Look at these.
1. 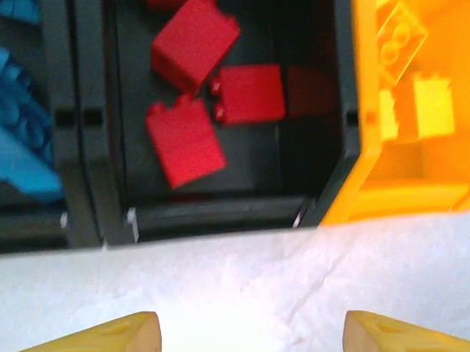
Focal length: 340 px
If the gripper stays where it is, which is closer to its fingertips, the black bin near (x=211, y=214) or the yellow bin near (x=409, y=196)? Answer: black bin
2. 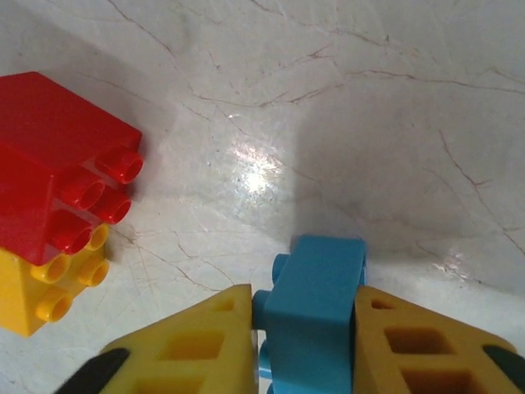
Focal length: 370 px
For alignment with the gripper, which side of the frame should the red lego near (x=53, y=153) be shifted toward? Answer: right
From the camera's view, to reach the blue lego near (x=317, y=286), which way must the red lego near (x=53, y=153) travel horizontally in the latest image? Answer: right
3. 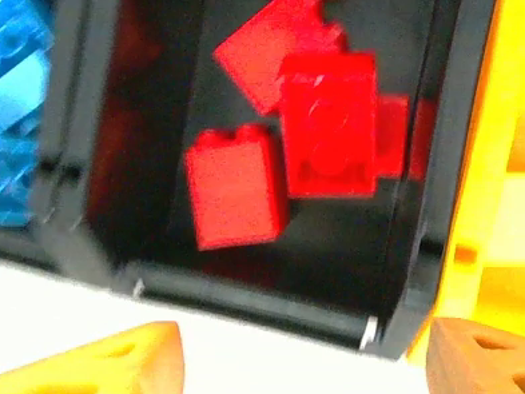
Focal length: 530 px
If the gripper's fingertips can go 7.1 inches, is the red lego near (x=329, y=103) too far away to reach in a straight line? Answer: No
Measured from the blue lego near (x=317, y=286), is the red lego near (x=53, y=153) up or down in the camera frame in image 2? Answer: up
